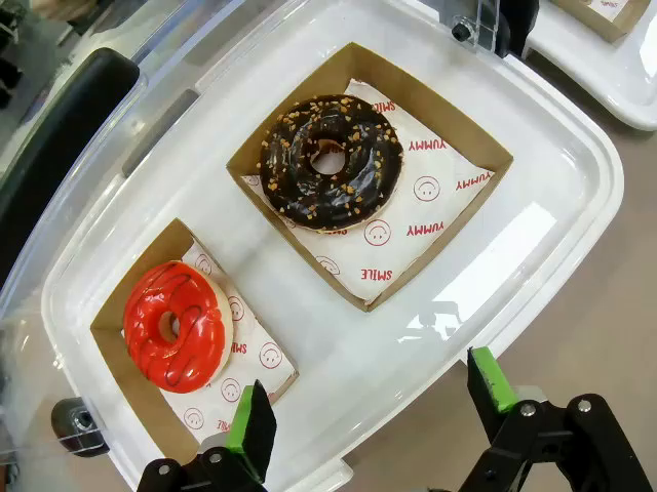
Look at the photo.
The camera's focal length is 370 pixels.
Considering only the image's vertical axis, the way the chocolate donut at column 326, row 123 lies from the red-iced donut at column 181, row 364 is up.
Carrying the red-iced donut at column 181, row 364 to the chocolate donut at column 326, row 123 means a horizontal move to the right in the frame.
